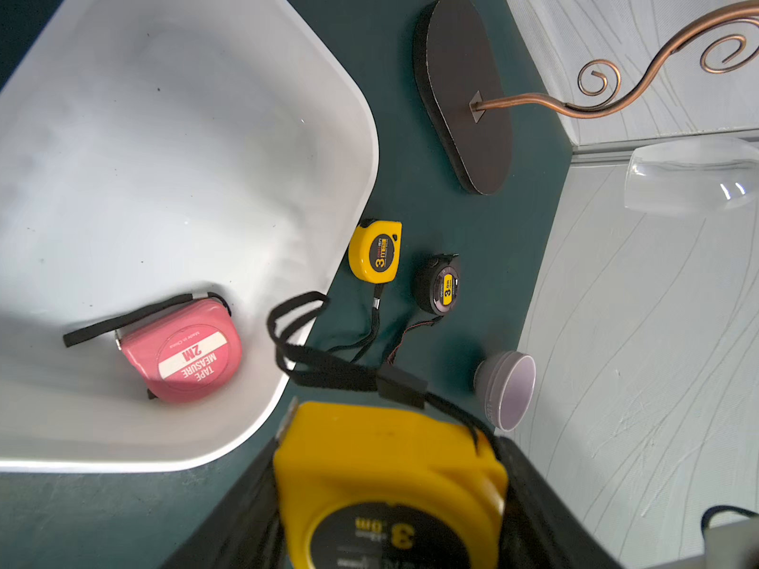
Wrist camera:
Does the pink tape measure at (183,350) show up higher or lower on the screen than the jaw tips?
The pink tape measure at (183,350) is higher in the photo.
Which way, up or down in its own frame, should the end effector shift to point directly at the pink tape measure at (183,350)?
You'd move down.
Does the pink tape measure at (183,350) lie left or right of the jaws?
Left for the pink tape measure at (183,350).
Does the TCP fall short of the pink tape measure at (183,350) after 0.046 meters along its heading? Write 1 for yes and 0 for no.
1
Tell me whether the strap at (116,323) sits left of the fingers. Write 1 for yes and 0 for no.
1
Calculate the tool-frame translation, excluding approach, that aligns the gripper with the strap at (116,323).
Move the gripper 0.166 meters to the left and 0.022 meters down.
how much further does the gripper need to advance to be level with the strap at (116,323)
That'd be 0.098 meters.
